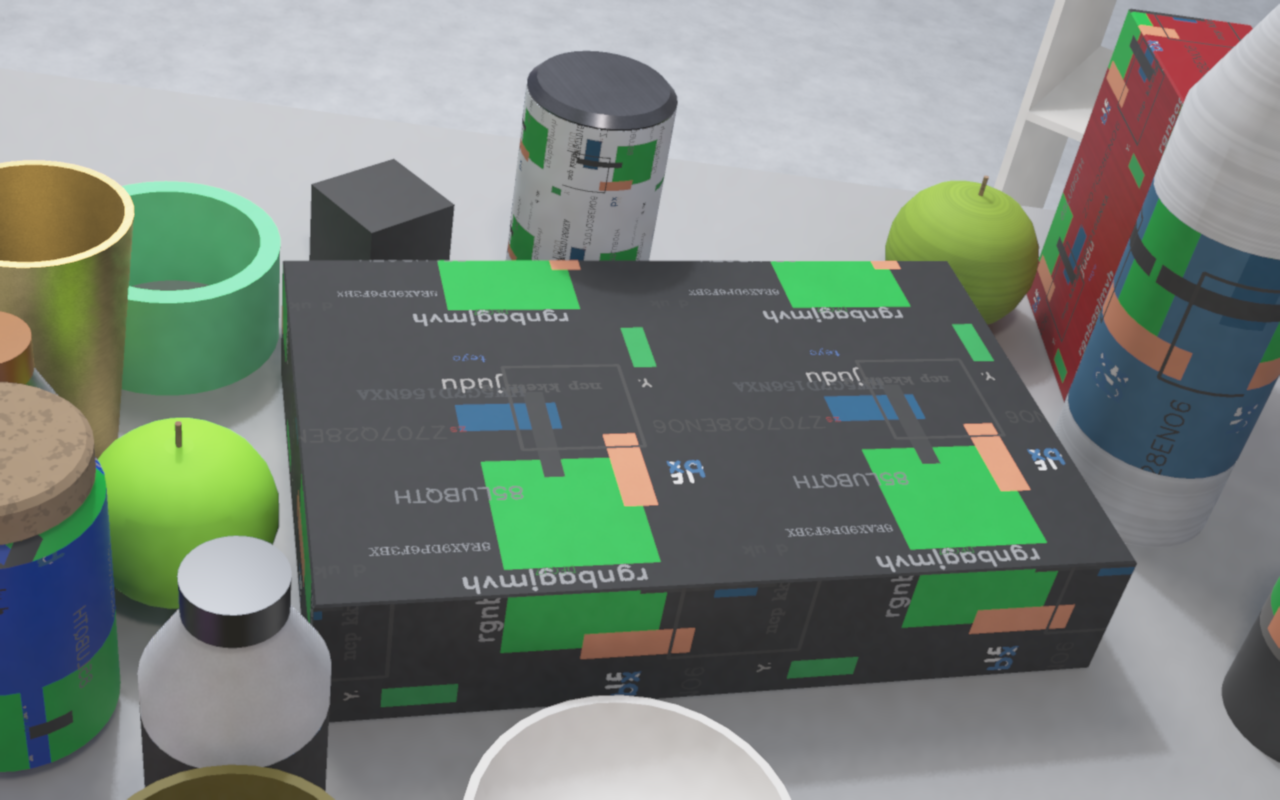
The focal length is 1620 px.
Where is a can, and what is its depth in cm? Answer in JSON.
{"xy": [590, 159], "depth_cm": 68.6}
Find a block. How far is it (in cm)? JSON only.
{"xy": [379, 217], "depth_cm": 72.8}
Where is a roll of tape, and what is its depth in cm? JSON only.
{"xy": [204, 319], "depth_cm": 66.6}
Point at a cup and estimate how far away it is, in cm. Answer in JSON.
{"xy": [73, 288], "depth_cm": 57.3}
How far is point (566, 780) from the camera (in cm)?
54.6
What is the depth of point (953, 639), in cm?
60.7
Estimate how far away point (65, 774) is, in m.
0.529
